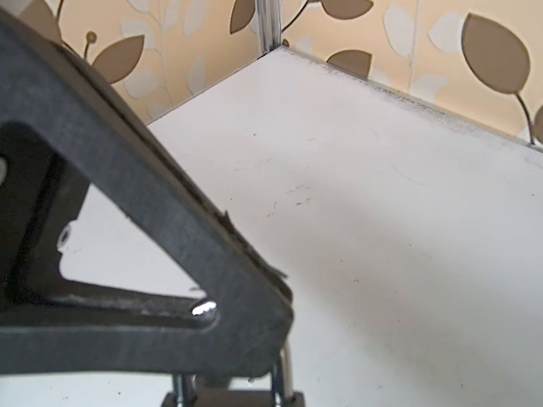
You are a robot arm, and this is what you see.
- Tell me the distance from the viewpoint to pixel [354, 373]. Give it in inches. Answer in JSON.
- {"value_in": 14.6}
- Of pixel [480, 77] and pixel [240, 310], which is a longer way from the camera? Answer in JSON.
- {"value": "pixel [480, 77]"}
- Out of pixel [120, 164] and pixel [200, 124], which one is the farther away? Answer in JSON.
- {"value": "pixel [200, 124]"}
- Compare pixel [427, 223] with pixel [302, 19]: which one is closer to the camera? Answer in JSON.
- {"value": "pixel [427, 223]"}
